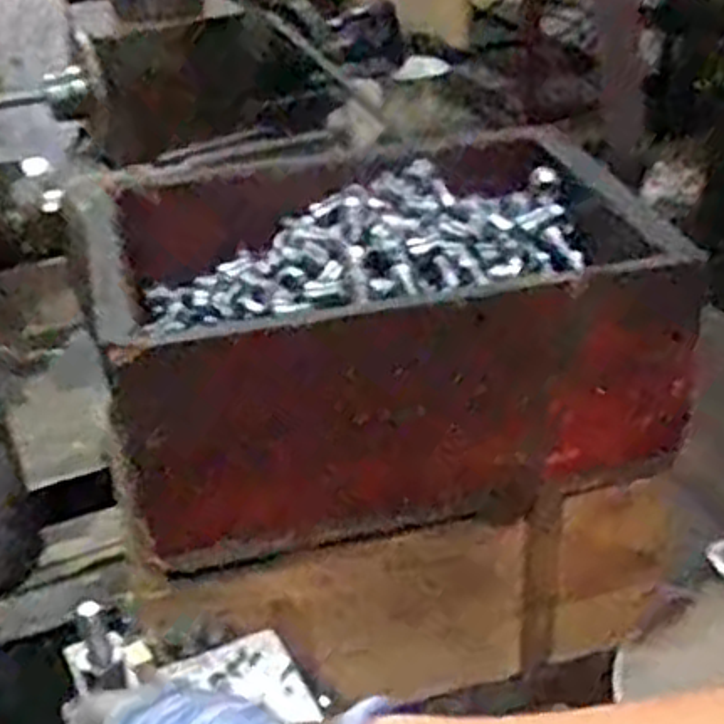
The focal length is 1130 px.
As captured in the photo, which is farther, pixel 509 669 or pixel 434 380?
pixel 509 669

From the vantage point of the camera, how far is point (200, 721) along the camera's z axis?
37.6cm

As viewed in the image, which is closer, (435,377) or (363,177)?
(435,377)

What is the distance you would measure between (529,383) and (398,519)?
0.12 m

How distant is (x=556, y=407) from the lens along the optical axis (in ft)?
2.28

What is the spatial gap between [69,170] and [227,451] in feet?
2.74

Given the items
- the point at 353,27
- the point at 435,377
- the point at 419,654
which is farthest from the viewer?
the point at 353,27

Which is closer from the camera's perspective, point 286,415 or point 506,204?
point 286,415

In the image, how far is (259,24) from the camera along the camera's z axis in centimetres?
135.1

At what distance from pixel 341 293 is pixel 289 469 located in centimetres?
11.6

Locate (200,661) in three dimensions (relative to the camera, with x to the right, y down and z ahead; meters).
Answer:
(-0.082, 0.152, 0.564)

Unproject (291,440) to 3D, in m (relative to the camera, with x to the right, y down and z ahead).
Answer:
(-0.044, 0.049, 0.698)

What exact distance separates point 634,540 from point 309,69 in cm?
82.7

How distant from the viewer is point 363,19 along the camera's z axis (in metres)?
1.44

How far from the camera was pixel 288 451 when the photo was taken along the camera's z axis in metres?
0.70

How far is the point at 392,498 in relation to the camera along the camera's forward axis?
2.346 ft

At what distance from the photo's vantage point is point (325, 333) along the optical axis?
671 millimetres

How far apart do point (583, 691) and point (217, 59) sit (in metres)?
0.95

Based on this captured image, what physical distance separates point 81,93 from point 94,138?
0.266 feet

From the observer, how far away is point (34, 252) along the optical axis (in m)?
1.25

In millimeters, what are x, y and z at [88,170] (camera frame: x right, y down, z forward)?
(-340, -237, 1415)

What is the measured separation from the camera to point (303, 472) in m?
0.70

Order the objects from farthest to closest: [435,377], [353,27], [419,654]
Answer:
[353,27]
[419,654]
[435,377]
